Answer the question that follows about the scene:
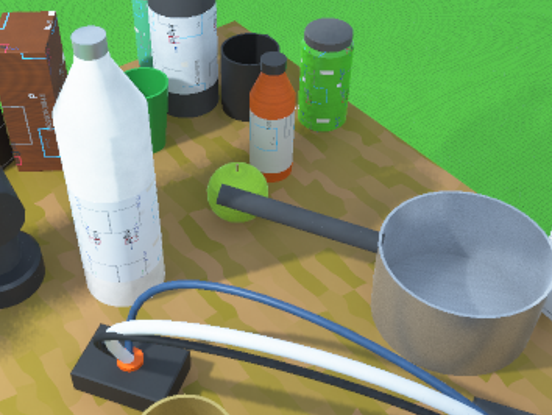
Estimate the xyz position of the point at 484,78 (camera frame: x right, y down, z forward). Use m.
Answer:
(0.653, -0.405, 2.622)

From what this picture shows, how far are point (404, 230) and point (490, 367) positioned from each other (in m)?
0.167

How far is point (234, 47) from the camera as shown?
3.613 feet

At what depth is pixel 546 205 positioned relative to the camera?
220.8cm

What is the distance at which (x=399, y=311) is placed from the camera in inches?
31.28

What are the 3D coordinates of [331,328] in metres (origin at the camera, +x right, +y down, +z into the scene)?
(0.045, 0.100, 0.675)

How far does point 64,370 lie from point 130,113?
10.94 inches

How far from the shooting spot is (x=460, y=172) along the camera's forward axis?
229.5 centimetres

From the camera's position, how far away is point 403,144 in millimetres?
1076

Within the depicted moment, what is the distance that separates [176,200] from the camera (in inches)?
38.92

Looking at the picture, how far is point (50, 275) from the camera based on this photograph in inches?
35.22

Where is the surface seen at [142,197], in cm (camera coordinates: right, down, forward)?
(-12.9, -1.0, 77.7)

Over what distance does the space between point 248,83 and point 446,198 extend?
323 millimetres

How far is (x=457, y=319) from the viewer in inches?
29.72

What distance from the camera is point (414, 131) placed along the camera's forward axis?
2421 millimetres
